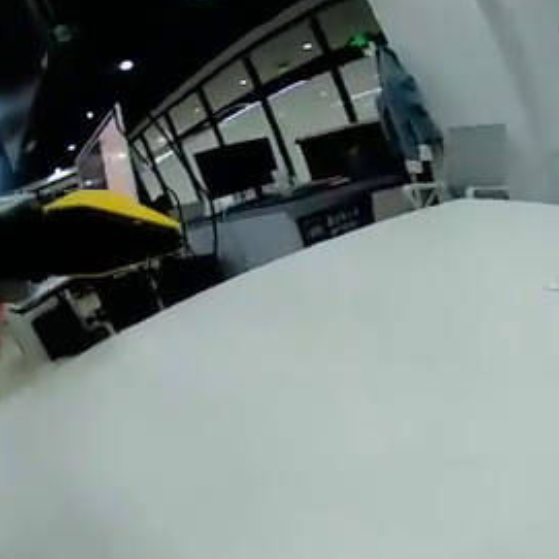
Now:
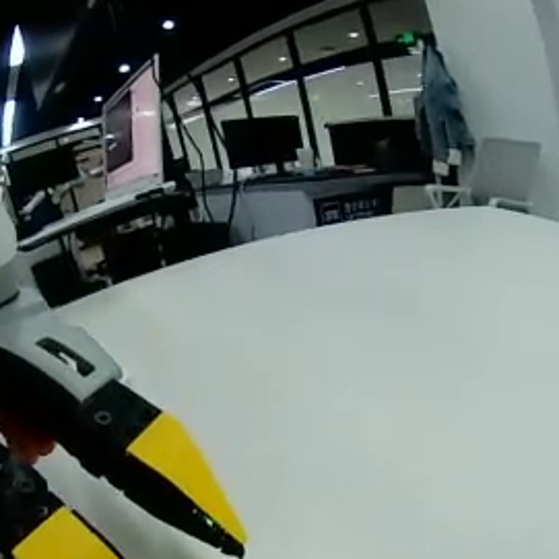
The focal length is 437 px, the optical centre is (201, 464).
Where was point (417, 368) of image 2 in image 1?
[405, 383]
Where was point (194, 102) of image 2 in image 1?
[164, 138]
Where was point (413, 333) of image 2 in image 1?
[400, 347]
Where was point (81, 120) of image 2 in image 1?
[58, 171]
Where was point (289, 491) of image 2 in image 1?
[292, 524]
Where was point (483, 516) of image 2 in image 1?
[478, 522]
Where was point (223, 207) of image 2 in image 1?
[206, 238]
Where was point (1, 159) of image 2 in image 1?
out of view
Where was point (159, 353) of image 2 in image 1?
[161, 403]
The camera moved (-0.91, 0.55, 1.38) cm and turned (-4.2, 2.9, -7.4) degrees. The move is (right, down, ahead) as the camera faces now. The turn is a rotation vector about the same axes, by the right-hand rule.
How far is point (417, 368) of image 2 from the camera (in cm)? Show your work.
Same point in image 1: (405, 383)
Lens distortion: too large to triangulate
Depth by eye ≈ 23.6 cm
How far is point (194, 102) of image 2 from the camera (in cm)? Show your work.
Same point in image 1: (164, 138)
Lens distortion: too large to triangulate
Depth by eye ≈ 385.7 cm
